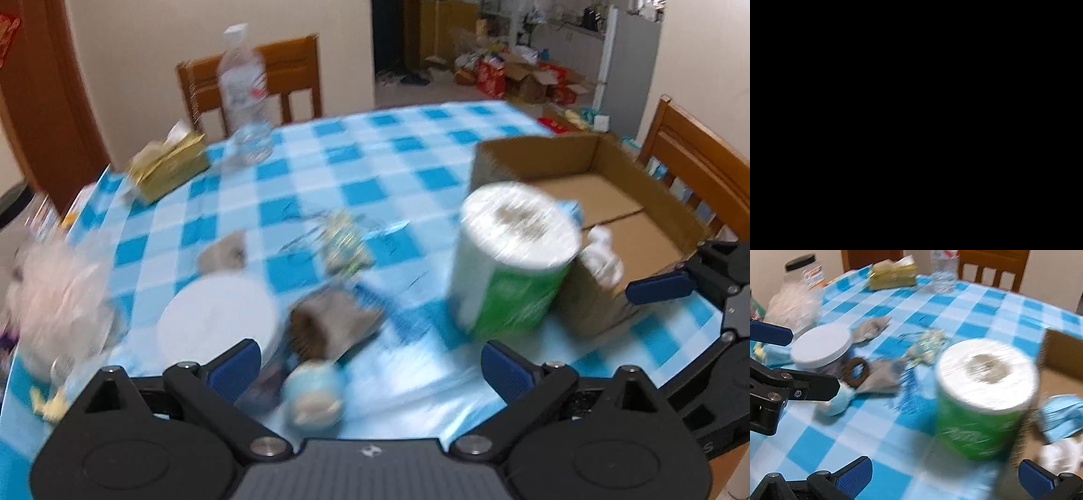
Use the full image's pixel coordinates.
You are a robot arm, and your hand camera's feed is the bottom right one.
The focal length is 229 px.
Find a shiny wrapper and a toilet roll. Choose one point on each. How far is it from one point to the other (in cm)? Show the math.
Shiny wrapper: pixel (926, 344), depth ≈ 35.7 cm
Toilet roll: pixel (985, 399), depth ≈ 18.7 cm
Difference across the image ≈ 11.4 cm
Depth difference = 35.7 - 18.7 = 17.0 cm
Distance = √(difference across the image² + depth difference²) = √(11.4² + 17.0²) = 20.5 cm
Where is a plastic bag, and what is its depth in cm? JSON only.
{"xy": [795, 304], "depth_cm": 34.2}
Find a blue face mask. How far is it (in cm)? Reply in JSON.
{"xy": [1066, 417], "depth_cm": 25.2}
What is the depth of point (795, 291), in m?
0.345
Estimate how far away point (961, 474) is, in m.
0.244
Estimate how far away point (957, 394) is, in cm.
18.9
